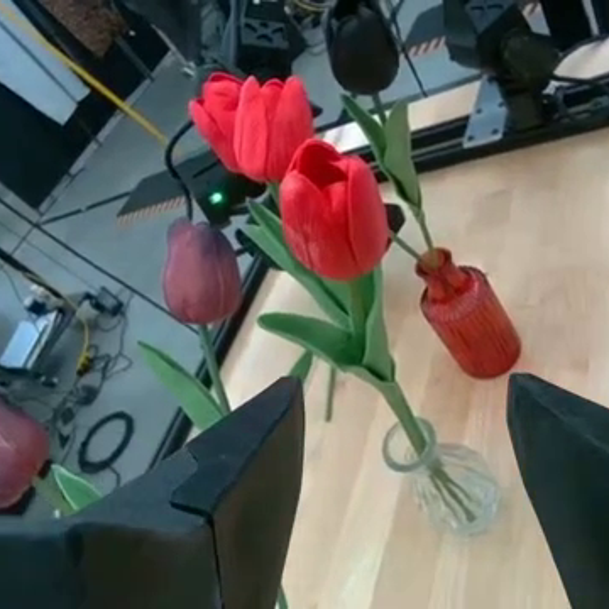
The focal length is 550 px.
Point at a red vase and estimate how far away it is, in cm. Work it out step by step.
Pixel: (466, 313)
Edge pixels: (435, 330), (495, 296)
Span in the image = √((495 - 435)² + (330 - 296)²) = 69 px
Physical span ≈ 5.5 cm
Distance from the camera = focal length · physical span / span in the image = 550 · 5.5 / 69 = 43.8 cm
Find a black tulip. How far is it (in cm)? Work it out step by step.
Pixel: (364, 51)
Edge pixels: (328, 53), (392, 39)
Span in the image = √((392 - 328)² + (53 - 39)²) = 66 px
Physical span ≈ 3.1 cm
Distance from the camera = focal length · physical span / span in the image = 550 · 3.1 / 66 = 25.8 cm
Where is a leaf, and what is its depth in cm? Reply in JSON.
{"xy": [202, 408], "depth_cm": 25.0}
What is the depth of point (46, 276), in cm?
341.6
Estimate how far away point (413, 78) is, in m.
2.896
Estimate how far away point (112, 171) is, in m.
4.888
